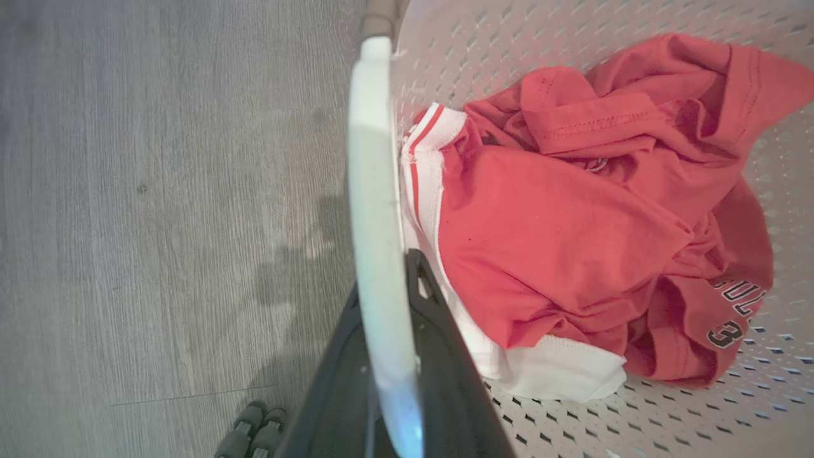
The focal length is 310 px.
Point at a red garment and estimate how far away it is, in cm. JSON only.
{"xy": [600, 231], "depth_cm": 16.8}
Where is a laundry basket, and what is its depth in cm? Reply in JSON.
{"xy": [473, 42], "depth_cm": 14.7}
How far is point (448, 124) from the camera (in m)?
0.174
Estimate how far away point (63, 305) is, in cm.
31.8
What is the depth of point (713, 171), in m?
0.175
